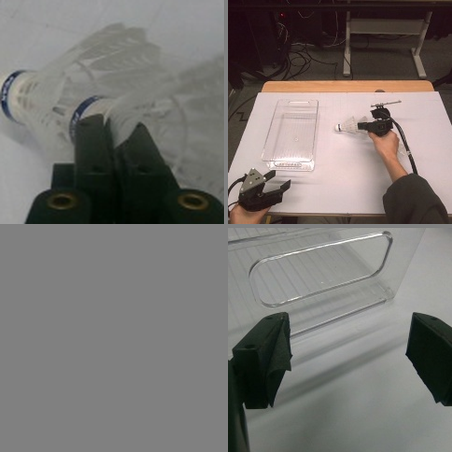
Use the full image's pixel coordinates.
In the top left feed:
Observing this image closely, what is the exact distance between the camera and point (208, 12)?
17.7 centimetres

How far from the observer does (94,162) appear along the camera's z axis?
0.282 feet

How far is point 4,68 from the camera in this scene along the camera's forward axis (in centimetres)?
20.3

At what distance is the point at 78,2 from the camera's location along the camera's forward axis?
208 mm

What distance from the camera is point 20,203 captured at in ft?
0.52

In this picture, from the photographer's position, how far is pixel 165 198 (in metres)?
0.07

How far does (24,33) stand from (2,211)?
10.6cm

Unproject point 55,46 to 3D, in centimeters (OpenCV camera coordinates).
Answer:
(-3.2, -3.6, 19.8)

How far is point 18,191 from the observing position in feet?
0.53

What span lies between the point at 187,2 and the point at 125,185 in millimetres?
129

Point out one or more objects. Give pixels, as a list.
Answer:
- shuttlecock [199, 116]

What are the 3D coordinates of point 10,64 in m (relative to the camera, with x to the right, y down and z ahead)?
(-0.058, -0.027, 0.203)

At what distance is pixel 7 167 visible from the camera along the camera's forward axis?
0.559ft
